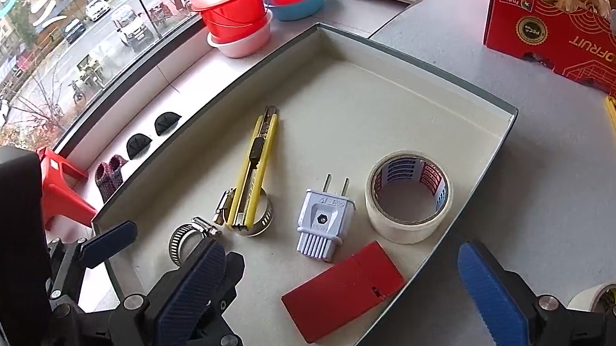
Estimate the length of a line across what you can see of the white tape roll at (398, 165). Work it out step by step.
True span ≈ 5.0 cm
Edge pixels: (370, 171), (440, 222)
Span in the image = sqrt((440 - 370)^2 + (222 - 171)^2) = 87 px
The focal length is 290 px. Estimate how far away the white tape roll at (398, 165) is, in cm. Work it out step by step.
Distance from the camera = focal length * true span / span in the image = 290 * 5.0 / 87 = 16.7 cm
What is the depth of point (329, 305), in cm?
15.1
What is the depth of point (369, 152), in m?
0.217
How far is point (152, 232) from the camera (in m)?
0.200
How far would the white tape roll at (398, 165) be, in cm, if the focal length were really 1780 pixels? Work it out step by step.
Distance from the camera = focal length * true span / span in the image = 1780 * 5.0 / 87 = 102.3 cm
